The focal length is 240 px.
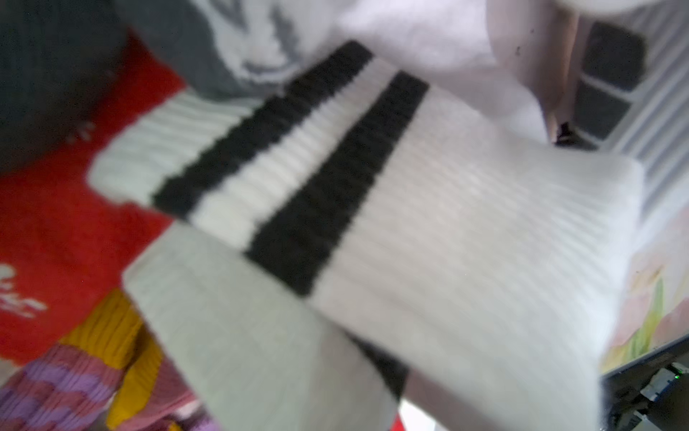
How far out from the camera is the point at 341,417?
0.152ft

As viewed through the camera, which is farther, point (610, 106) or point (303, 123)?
point (610, 106)

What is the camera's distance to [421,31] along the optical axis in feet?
0.277

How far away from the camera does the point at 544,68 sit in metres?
0.111

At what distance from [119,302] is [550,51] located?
0.663 feet

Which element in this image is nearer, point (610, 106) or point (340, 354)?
point (340, 354)

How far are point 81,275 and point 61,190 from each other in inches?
0.84

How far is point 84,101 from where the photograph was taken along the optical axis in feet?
0.177

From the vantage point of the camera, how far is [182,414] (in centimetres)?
12.1

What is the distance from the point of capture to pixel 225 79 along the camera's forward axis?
0.148 feet

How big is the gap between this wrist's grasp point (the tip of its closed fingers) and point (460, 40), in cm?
12.0

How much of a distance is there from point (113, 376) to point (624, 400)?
42.6 cm

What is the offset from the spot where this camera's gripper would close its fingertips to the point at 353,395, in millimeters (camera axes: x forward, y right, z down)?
(-47, 3, -16)

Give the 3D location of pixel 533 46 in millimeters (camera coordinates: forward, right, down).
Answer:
(106, 85, -67)

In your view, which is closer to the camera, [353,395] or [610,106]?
[353,395]

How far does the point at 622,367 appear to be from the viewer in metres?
0.249

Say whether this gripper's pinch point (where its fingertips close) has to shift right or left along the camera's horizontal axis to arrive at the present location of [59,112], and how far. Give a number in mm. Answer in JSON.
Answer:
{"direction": "left", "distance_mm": 60}

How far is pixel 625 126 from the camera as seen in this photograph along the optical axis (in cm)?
8.2

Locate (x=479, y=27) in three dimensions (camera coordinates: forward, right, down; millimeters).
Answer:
(93, 54, -66)

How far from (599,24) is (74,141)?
15.8 centimetres

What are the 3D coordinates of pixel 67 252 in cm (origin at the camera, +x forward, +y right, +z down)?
(6.3, -7.1, 1.0)

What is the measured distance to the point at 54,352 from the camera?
89 millimetres
